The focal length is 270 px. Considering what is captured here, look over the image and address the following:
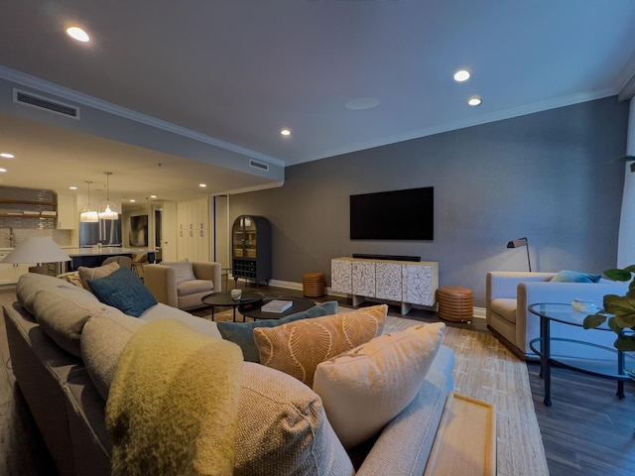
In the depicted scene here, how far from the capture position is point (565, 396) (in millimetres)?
1942

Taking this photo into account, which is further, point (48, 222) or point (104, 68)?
point (48, 222)

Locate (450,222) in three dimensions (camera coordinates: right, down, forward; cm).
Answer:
(194, -22, 395)

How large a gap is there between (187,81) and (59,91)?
1.36m

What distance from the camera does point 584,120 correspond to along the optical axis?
10.2 feet

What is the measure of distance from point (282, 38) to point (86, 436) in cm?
257

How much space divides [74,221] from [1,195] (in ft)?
4.59

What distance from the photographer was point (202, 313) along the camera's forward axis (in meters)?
3.83

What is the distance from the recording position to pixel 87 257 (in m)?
5.13

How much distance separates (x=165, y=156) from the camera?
382 centimetres

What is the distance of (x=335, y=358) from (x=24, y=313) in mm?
2063

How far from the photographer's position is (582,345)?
7.32 ft

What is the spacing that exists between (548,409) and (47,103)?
16.4 feet

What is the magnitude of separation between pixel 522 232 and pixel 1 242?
10360 millimetres

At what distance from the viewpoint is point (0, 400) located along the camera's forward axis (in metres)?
1.89

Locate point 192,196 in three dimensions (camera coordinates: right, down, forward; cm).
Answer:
(-347, -115, 757)

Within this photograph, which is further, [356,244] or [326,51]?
[356,244]

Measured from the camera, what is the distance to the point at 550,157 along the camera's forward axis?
329 centimetres

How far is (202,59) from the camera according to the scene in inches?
93.0

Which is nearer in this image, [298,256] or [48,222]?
[298,256]

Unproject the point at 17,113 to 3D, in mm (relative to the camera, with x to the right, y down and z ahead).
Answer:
(-2823, -1171, 2555)

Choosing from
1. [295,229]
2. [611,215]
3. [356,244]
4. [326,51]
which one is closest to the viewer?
[326,51]

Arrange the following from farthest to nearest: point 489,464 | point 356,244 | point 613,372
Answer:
1. point 356,244
2. point 613,372
3. point 489,464
